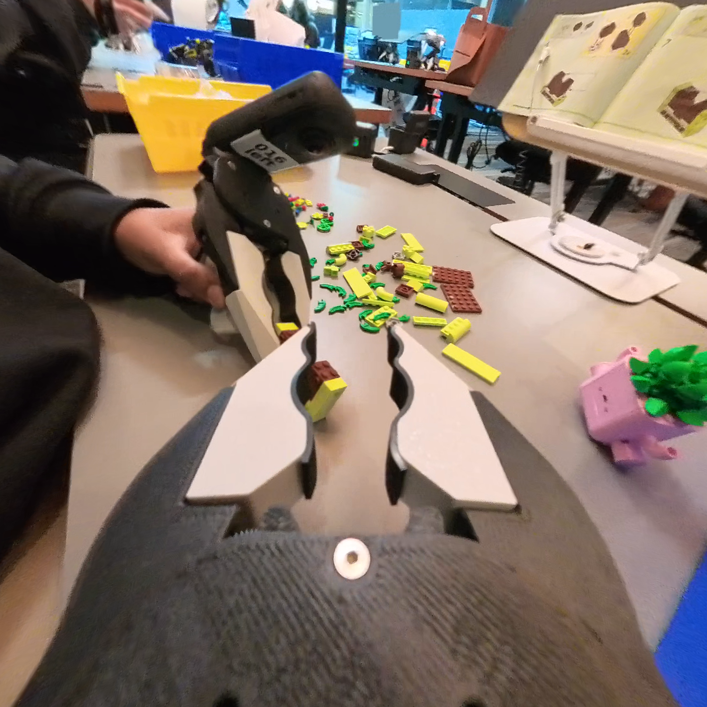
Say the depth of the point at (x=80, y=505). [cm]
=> Approximately 15.4 cm
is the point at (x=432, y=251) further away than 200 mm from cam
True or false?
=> True
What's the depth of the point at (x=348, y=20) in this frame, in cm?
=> Approximately 474.4 cm
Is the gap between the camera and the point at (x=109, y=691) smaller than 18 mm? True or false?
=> False
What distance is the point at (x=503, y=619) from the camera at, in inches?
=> Approximately 1.7 in
